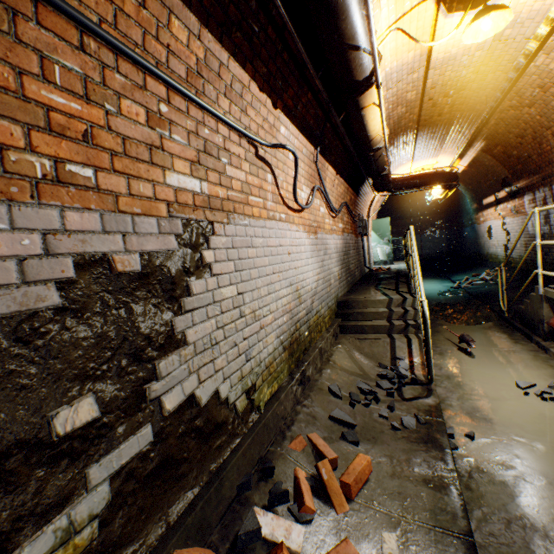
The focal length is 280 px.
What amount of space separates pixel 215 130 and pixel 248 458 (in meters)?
2.34

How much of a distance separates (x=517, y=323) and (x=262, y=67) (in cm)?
633

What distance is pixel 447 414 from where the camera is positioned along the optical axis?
3121mm

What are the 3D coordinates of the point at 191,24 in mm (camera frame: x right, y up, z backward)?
(-507, 1501, -1647)

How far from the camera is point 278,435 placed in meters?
2.36

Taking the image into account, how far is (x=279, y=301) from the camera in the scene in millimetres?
2910

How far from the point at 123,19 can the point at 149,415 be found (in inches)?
74.3

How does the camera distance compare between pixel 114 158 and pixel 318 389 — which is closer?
pixel 114 158

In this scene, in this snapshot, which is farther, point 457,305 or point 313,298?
point 457,305

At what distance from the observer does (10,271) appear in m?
0.92

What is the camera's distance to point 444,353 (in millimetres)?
4738

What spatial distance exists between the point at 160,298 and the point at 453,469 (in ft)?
8.53

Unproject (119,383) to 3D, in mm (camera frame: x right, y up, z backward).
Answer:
(-703, -479, -1240)

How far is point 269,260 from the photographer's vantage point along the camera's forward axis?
276 cm

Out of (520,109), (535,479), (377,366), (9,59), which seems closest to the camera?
(9,59)

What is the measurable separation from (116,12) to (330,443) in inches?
124

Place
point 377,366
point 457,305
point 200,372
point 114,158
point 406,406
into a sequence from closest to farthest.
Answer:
1. point 114,158
2. point 200,372
3. point 406,406
4. point 377,366
5. point 457,305

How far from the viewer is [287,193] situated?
3291 mm

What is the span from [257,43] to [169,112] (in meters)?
1.21

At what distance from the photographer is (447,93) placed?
543 centimetres

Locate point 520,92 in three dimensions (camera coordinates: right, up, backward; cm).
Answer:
(462, 351, -525)

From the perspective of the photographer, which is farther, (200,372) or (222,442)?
(222,442)

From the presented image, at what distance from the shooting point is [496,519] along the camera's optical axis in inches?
75.6
